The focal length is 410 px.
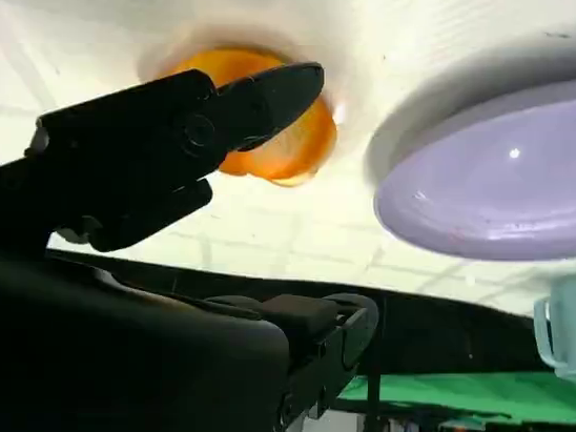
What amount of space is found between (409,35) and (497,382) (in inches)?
35.63

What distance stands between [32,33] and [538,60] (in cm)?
23.9

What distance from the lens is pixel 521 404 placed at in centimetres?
85.6

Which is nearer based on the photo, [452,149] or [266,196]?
[452,149]

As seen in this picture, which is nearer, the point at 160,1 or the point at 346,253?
the point at 160,1

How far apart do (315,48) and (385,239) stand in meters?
0.230

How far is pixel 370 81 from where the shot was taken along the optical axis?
0.674 ft

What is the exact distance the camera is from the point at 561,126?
0.205 metres

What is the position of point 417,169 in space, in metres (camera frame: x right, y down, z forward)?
(0.081, -0.029, 0.255)

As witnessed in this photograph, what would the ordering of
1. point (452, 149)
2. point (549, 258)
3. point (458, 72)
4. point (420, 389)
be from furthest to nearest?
point (420, 389) → point (549, 258) → point (452, 149) → point (458, 72)

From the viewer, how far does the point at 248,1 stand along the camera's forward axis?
17.6 centimetres

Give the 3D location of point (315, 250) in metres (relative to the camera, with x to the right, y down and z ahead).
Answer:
(0.030, 0.037, 0.435)

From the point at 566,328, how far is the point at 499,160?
256mm

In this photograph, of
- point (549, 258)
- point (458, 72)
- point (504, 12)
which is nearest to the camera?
point (504, 12)

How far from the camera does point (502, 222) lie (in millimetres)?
302

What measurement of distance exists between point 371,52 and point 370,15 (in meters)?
0.019

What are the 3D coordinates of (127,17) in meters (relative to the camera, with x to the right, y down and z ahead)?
(-0.073, -0.091, 0.193)

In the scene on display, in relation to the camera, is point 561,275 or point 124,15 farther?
point 561,275

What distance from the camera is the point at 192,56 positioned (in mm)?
208

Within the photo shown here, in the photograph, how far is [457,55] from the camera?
0.597 feet

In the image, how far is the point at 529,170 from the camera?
24.7cm

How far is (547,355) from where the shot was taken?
15.44 inches

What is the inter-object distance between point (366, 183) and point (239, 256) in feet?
0.751
